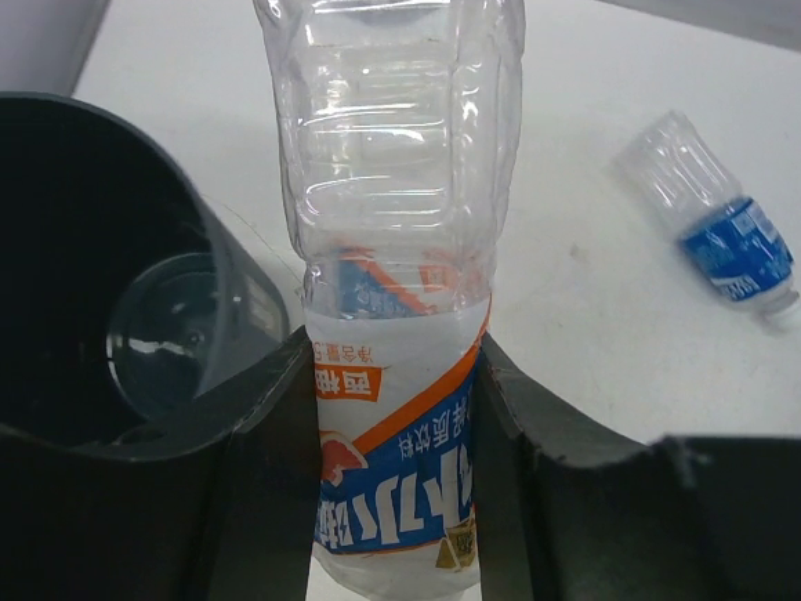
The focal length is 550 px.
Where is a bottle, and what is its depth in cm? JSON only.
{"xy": [721, 228], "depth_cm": 43.6}
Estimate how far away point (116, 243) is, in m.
0.395
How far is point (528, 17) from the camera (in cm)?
52.5
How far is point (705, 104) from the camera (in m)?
0.517
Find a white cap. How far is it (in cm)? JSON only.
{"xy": [793, 314], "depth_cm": 44.5}
